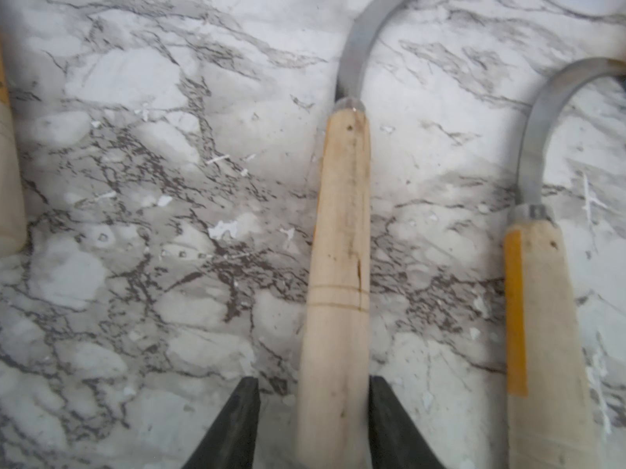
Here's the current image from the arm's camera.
Looking through the camera, the point at [358, 153] is about 104 mm away.
From the lens, the point at [604, 86] is about 174 mm away.
The camera sees the point at [295, 144] at a depth of 135 mm.
Looking through the camera, the point at [330, 235] is about 95 mm away.
The camera sees the point at [464, 238] at a depth of 128 mm.
The estimated depth of the point at [550, 199] from the camera is 141 mm.
The point at [330, 235] lies at a distance from the point at [604, 86] of about 215 mm.
